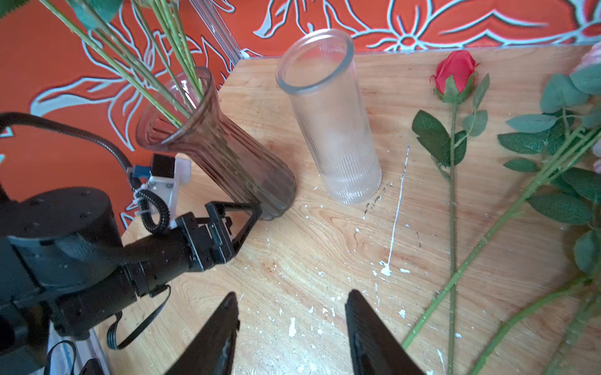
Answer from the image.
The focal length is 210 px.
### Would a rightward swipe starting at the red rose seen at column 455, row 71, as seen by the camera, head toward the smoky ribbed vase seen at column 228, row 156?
no

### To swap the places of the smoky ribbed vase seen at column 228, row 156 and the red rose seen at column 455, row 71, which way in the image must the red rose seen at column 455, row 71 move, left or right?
left

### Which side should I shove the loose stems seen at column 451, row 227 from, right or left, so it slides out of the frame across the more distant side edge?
right

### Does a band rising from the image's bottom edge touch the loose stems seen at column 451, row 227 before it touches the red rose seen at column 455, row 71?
yes

